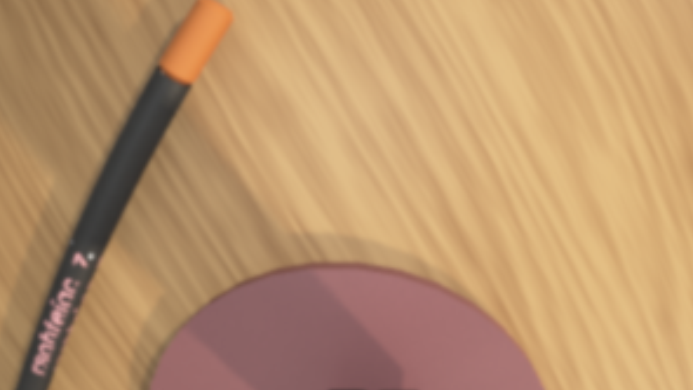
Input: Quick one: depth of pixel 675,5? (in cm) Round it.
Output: 9 centimeters
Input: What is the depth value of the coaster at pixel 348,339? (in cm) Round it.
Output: 10 centimeters
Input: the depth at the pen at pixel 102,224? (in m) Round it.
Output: 0.10 meters
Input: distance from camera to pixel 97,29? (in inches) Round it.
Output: 4 inches
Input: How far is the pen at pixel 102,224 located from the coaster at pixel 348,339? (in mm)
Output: 50 millimeters
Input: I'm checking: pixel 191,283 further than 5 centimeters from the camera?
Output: yes
